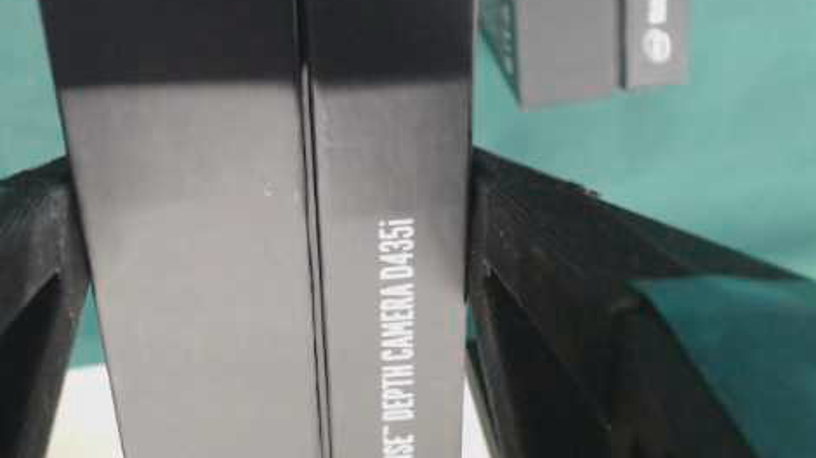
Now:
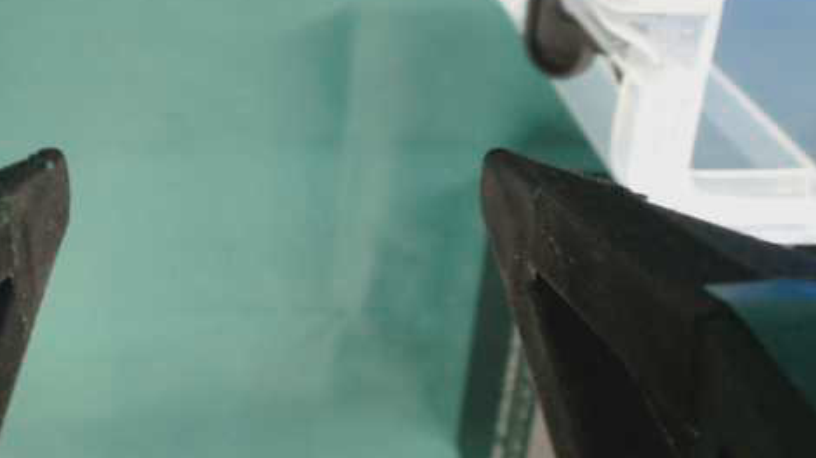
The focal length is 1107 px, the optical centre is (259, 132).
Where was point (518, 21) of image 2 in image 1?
out of view
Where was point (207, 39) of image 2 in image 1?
out of view
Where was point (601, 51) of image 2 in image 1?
out of view
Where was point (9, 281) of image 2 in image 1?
on the gripper
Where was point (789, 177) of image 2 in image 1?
out of view
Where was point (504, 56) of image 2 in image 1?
out of view
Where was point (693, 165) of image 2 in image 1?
out of view
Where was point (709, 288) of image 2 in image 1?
on the gripper
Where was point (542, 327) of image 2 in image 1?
on the gripper
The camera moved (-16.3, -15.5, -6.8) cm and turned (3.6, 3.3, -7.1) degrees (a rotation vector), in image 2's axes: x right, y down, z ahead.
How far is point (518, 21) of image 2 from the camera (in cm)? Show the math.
Match in image 1: out of view, so can't triangulate
Depth ≈ 37.8 cm
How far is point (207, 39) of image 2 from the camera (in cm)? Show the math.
Match in image 1: out of view, so can't triangulate
Depth ≈ 40.7 cm
